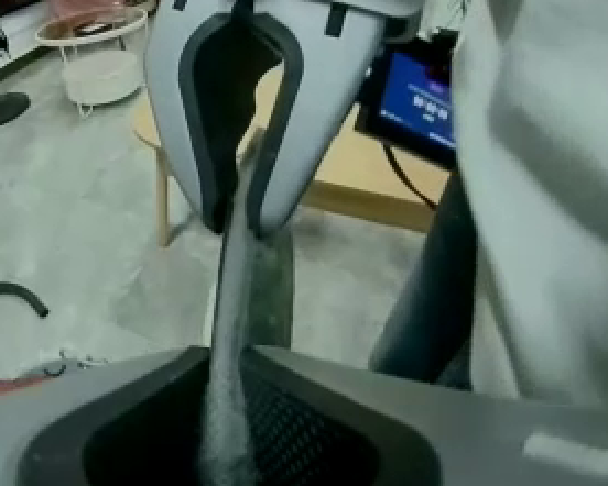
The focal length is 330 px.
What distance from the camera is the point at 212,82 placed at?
13.9 centimetres

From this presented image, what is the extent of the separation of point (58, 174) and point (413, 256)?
1477mm

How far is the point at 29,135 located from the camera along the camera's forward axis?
127.1cm

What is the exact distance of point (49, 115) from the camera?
1.397m

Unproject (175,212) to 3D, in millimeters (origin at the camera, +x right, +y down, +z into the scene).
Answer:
(-470, -107, 1154)

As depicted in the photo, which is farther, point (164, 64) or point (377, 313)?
point (377, 313)

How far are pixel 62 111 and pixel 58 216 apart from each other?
87.5cm

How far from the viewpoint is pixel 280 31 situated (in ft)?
0.376

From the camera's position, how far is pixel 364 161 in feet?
2.463

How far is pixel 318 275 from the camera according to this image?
3.623ft

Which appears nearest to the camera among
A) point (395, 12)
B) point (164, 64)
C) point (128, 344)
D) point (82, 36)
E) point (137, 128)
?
point (395, 12)

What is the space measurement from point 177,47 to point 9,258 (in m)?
1.233

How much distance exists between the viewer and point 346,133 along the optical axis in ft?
2.663

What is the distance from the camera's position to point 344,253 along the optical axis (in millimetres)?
1176

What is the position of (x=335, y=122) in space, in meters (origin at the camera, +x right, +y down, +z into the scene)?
(0.014, -0.046, 0.124)

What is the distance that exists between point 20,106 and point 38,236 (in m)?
1.107

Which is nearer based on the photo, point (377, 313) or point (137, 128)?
point (137, 128)
